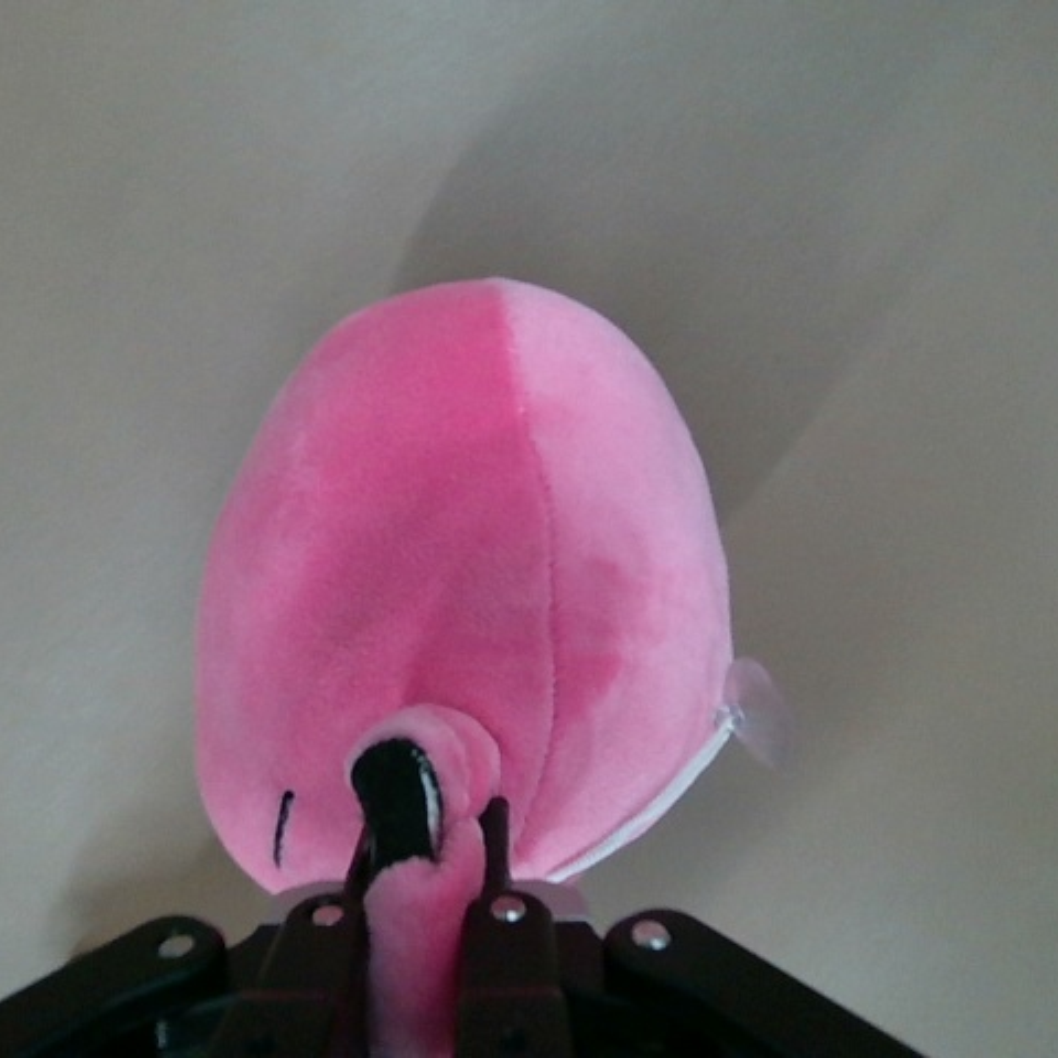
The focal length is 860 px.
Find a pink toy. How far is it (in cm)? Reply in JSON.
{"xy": [468, 596], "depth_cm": 16.9}
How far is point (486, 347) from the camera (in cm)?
17.9
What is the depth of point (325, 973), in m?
0.102
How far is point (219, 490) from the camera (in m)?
0.326
